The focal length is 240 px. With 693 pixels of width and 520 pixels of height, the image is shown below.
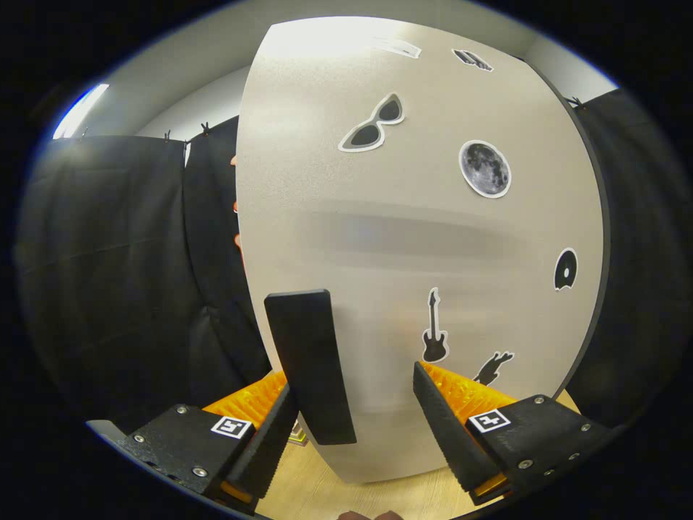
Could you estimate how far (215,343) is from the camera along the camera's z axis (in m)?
0.810

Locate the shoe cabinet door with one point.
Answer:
(404, 238)

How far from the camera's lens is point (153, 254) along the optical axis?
696mm

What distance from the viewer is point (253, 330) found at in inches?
31.87

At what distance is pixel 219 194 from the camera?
0.810 m

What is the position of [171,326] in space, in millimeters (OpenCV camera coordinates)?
(-681, 281, 695)

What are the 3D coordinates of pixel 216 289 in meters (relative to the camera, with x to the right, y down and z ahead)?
(-0.510, 0.126, 0.826)

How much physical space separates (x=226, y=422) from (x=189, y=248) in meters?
0.991

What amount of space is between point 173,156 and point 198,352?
1015 millimetres

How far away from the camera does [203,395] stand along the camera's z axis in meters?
0.692

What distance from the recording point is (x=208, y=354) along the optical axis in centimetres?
77.3

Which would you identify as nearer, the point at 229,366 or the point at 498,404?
the point at 498,404

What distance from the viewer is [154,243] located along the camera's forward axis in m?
0.704

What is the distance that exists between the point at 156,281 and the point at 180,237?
234 mm

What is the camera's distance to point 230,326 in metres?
0.826

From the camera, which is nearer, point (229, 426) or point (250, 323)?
point (229, 426)

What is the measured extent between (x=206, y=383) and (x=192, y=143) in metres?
1.266

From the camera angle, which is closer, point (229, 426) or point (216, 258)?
point (229, 426)
